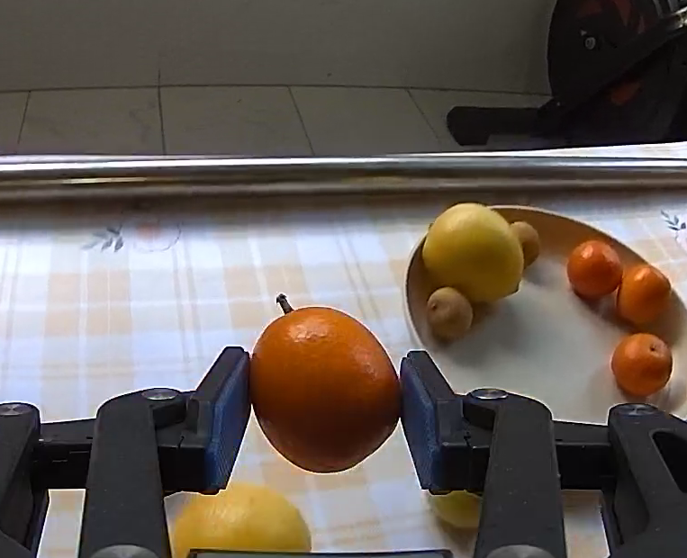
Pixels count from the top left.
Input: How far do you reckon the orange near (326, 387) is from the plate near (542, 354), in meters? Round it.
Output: 0.28m.
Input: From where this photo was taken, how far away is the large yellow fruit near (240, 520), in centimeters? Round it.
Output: 24cm.
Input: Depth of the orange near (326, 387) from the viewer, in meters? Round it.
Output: 0.13m.
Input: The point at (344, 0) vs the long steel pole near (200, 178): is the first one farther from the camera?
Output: Yes.
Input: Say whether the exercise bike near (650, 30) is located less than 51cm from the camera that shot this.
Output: No.
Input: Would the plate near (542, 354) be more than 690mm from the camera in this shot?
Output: No.
